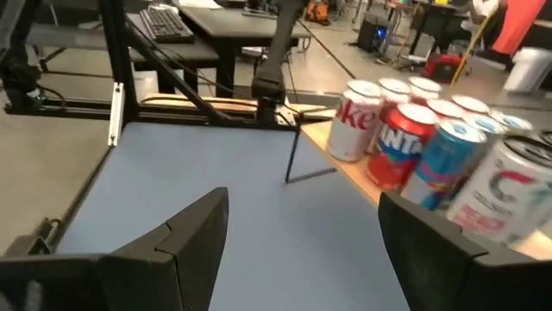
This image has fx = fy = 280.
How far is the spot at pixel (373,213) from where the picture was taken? The camera is 0.600 meters from the spot at pixel (373,213).
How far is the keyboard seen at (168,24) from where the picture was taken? The camera is 1.192 meters from the keyboard seen at (168,24).
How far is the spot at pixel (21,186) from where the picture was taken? The camera is 1.455 meters from the spot at pixel (21,186).
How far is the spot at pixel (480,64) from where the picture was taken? The camera is 5.090 meters from the spot at pixel (480,64).
